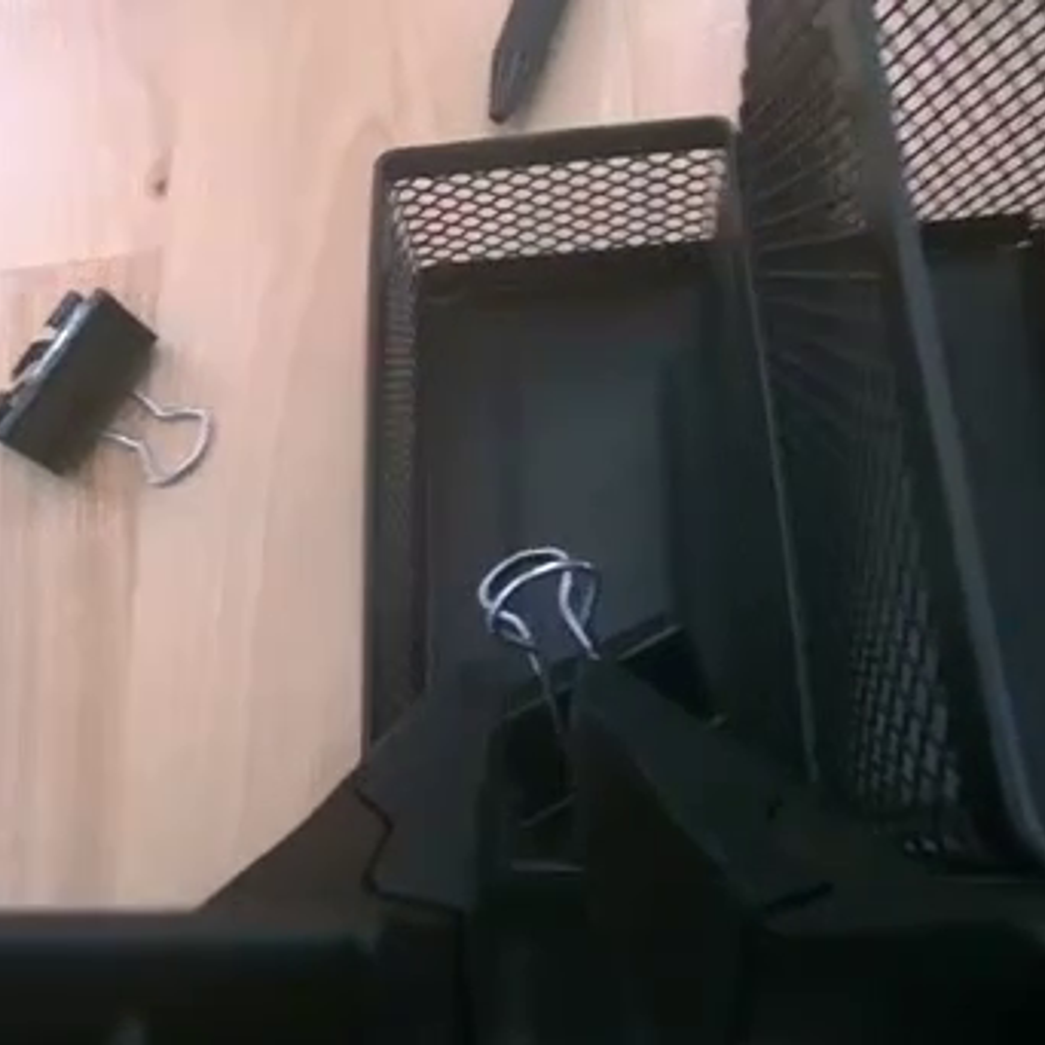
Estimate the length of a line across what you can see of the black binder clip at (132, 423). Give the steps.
Real span ≈ 3.7 cm
Edges: (25, 350), (194, 466)
Span in the image = √((194 − 25)² + (466 − 350)²) = 205 px
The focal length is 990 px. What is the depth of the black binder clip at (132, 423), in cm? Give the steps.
Distance = focal length × real span ÷ span in the image = 990 × 3.7 ÷ 205 = 17.9 cm
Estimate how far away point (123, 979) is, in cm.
3.3
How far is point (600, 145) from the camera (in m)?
0.155
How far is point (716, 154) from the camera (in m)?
0.159
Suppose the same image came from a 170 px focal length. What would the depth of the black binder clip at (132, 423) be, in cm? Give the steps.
Distance = focal length × real span ÷ span in the image = 170 × 3.7 ÷ 205 = 3.1 cm
